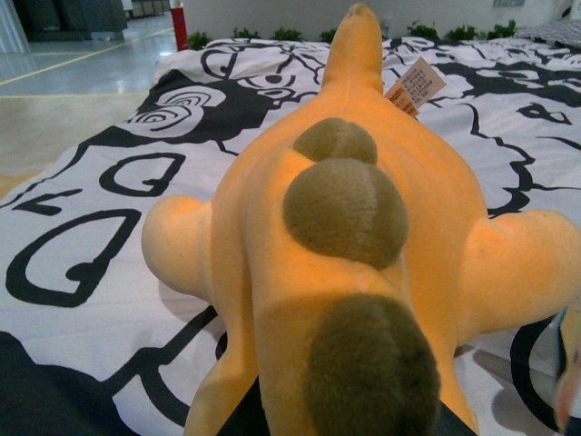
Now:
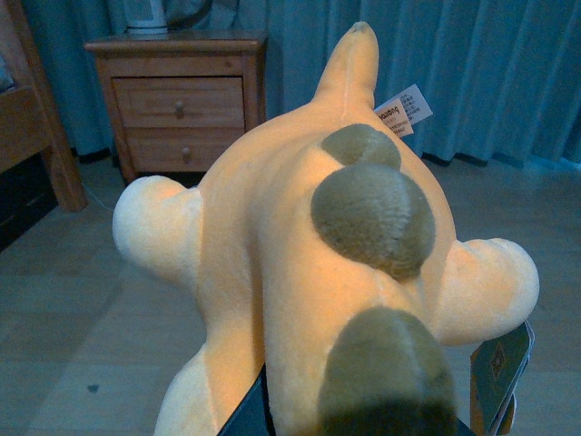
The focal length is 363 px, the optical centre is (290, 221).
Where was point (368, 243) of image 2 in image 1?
moved
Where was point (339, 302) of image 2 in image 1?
moved
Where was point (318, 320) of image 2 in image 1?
moved
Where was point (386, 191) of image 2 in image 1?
moved
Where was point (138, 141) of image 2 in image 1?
hidden
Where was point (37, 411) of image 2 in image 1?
out of view
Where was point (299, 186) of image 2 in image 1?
moved
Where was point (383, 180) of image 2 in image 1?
moved
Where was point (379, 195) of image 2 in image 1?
moved
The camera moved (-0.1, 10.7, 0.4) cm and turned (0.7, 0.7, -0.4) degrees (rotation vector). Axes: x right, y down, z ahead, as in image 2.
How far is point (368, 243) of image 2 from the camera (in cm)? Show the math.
Match in image 1: it moved, so can't triangulate
Depth by eye: about 6.4 cm
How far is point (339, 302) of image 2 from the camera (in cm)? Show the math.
Match in image 1: it moved, so can't triangulate
Depth by eye: about 6.3 cm
